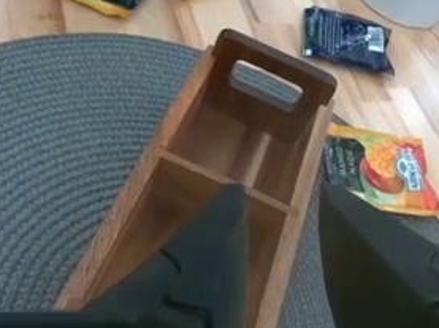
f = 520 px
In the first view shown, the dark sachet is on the right.
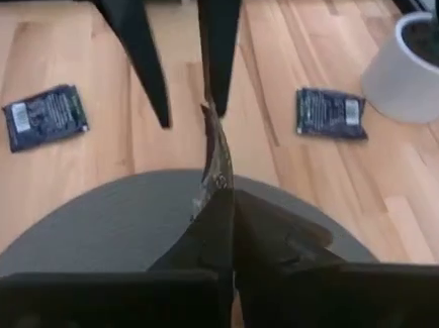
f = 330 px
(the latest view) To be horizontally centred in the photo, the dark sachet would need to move right.
